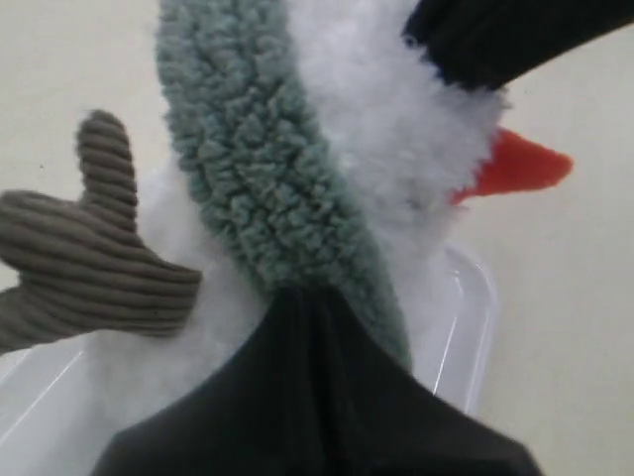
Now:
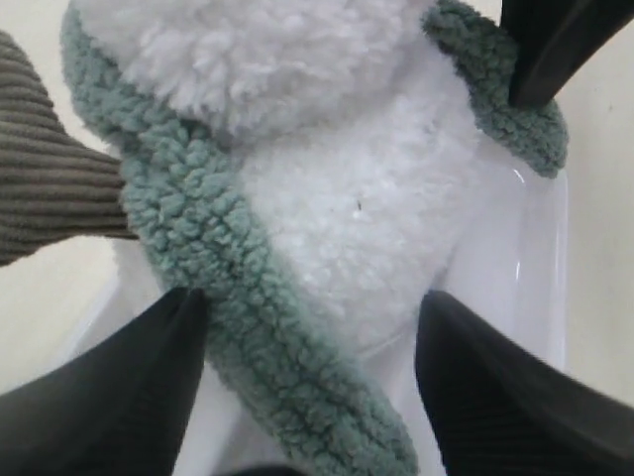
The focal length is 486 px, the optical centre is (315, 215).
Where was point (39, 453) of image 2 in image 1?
on the gripper
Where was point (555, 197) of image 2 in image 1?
[483, 309]
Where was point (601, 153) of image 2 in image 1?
[532, 274]
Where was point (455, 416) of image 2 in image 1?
on the gripper
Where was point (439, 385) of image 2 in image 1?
on the gripper
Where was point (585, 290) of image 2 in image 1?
[492, 404]
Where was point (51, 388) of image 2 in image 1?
on the gripper
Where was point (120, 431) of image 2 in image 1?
on the gripper
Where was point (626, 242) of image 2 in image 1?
[536, 365]
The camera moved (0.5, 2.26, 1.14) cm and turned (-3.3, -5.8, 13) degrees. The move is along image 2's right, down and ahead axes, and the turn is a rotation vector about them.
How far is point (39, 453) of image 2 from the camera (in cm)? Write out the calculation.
Match in image 1: it moves with the camera, so can't triangulate
Estimated depth ~ 5.0 cm
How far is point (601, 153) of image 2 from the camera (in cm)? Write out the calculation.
Match in image 1: (532, 274)
Lens distortion: small
Without the rotation = (532, 274) rotated by (3.3, 5.8, -13) degrees = (598, 190)
Disparity in y = 190 - 153 = 37 px
Pixels from centre = 190 - 215 = -25 px
Depth = (focal length * move down - pixels from centre * move ahead) / disparity = (486 * 2.26 - (-25) * 1.14) / 37 = (1098.36 - (-28.5)) / 37 = 1126.86 / 37 = 30.5 cm
